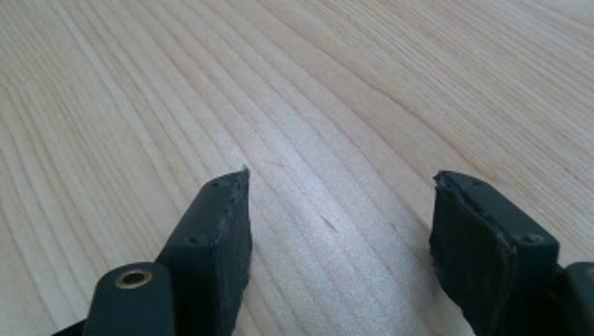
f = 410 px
distance camera point (344,130)
Tell me briefly. -> About 13.1 centimetres from the camera.
Checking: how far is point (503,57) from point (276,329)? Tell me briefly. -> About 12.1 centimetres, straight-line.
Is point (352,287) nearer to the camera than point (456,145), or the other way round? Tell me briefly. -> Point (352,287) is the nearer one.
Please estimate how far point (456,145) lies from point (553,295). Tell me briefly. -> I'd say 6.9 centimetres.
which is deeper point (503,57) or point (276,329)
Tell me briefly. -> Point (503,57) is further away.
